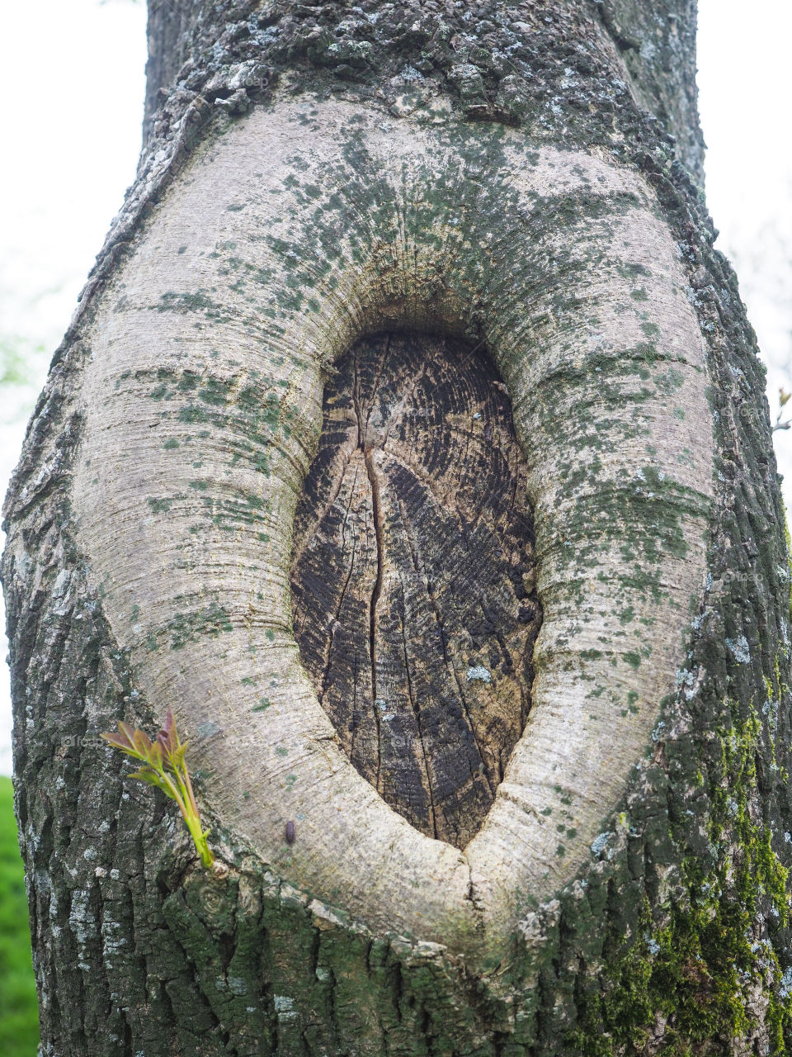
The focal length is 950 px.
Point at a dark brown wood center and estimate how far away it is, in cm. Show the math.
Location: (418, 575)
Edge pixels: (402, 334), (440, 837)
Size in pixels = sqrt((440 - 402)**2 + (837 - 334)**2) = 504 px
Real size ~ 20.6 cm
Depth = focal length * real size / size in pixels = 950 * 20.6 / 504 = 38.8 cm
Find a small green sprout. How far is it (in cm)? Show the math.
Location: (165, 773)
Edge pixels: (120, 720), (214, 864)
Size in pixels = sqrt((214 - 120)**2 + (864 - 720)**2) = 172 px
Real size ~ 5.5 cm
Depth = focal length * real size / size in pixels = 950 * 5.5 / 172 = 30.4 cm
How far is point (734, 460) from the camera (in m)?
0.373
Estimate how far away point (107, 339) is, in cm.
38.4
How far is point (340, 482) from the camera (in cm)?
40.2
